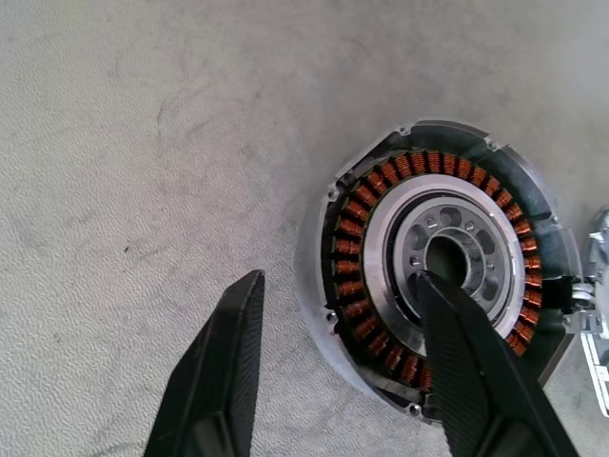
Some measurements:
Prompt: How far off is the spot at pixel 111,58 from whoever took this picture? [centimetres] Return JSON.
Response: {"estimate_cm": 12.4}

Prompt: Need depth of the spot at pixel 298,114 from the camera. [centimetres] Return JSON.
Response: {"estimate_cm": 13.7}

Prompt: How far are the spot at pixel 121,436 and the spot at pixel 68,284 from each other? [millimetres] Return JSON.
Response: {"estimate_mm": 45}

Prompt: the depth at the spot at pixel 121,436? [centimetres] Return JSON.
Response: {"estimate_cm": 10.3}

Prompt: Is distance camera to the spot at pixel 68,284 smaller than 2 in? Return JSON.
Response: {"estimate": false}

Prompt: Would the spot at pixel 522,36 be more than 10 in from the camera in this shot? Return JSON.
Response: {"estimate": false}

